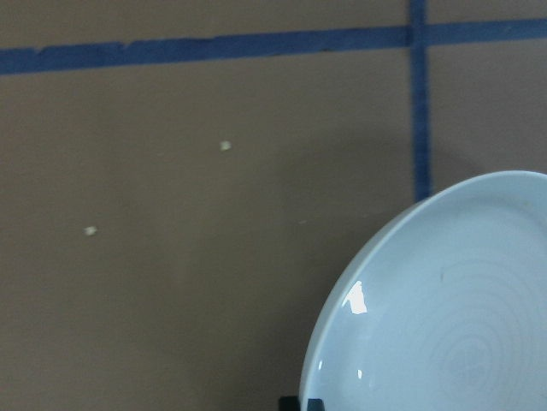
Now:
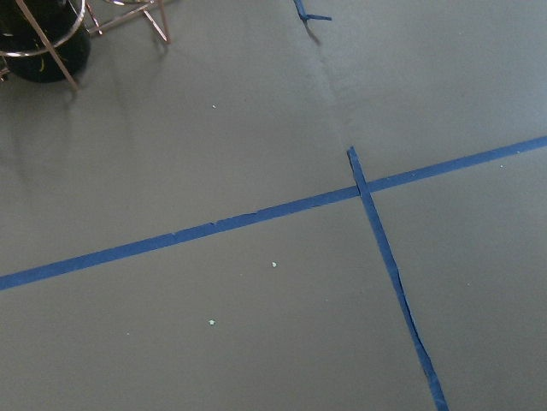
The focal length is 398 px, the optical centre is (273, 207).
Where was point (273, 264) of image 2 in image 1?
[223, 145]
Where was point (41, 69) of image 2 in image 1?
out of view
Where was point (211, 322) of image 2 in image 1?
[91, 230]
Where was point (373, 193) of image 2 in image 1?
[429, 48]
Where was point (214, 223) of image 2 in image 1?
[121, 44]
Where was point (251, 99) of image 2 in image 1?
out of view
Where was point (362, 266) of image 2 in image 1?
[382, 176]
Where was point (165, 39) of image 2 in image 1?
out of view
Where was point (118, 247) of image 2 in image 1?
out of view
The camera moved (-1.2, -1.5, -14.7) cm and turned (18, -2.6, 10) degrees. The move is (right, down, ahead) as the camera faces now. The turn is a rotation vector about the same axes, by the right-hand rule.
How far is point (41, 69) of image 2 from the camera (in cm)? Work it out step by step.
Same point in image 1: out of view, so can't triangulate
Estimated depth ≈ 30.5 cm
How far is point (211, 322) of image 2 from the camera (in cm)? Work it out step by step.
Same point in image 1: (91, 230)
Lens distortion: small
With the camera's turn undone = (91, 230) rotated by (-18, 2.6, -10) degrees = (117, 393)
Disparity in x = 117 - 211 = -94 px
Pixels from centre = 117 - 273 = -156 px
Depth = (focal length * move right - pixels from centre * move ahead) / disparity = (398 * (-1.2) - (-156) * (-14.7)) / (-94) = (-477.6 - 2293.2) / (-94) = -2770.8 / (-94) = 29.5 cm
